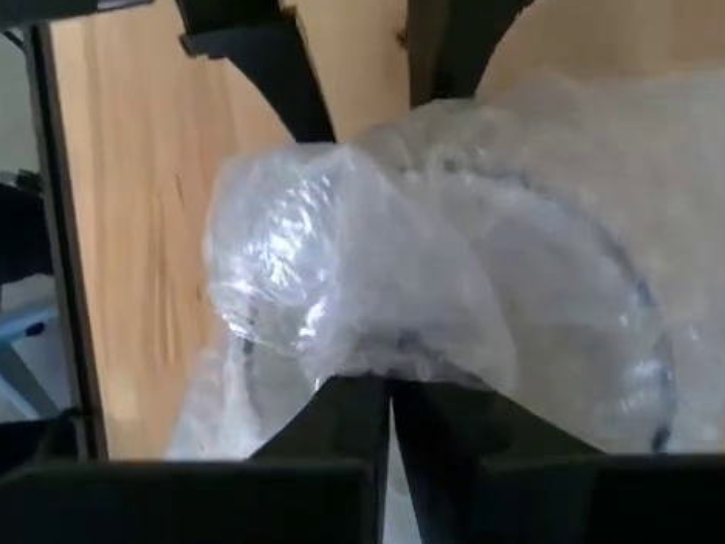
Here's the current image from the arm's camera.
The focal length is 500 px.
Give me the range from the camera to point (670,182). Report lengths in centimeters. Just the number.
18.6
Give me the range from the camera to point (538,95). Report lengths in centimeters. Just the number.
19.4
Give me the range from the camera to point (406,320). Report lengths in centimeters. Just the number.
9.1
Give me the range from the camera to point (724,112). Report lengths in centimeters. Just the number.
18.1
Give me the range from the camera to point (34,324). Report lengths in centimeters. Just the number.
102.9
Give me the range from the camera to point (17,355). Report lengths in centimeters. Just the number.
103.0
